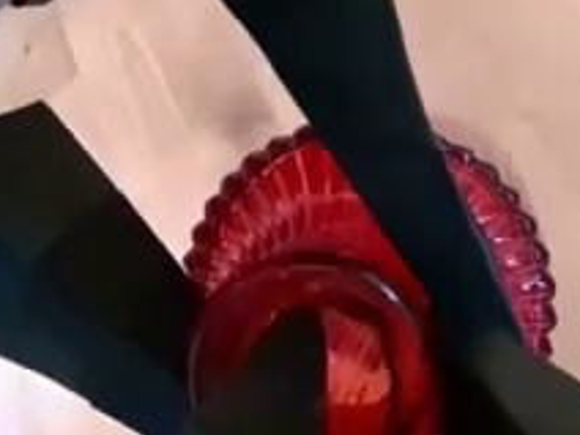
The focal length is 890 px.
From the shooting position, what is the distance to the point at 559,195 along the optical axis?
0.34 m

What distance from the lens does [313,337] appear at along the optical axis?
9.5 centimetres

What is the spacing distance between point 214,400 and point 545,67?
0.991 feet

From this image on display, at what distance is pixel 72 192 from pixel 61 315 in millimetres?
22

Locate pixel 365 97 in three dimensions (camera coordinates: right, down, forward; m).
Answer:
(0.009, -0.014, 0.106)

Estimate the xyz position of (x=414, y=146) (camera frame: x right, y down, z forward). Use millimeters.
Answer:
(15, -9, 109)

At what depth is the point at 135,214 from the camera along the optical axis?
0.456ft

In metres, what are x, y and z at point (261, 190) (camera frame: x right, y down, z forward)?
(-0.004, -0.004, 0.133)

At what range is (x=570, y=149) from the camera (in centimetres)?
34.0

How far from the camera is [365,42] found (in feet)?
0.34

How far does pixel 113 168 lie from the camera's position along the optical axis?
1.530 feet

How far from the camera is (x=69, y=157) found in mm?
139

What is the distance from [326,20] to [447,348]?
42mm

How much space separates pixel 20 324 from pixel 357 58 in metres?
0.06

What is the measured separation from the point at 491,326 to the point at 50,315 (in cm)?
5.8

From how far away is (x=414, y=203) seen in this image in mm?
112

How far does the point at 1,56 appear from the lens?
53.3cm
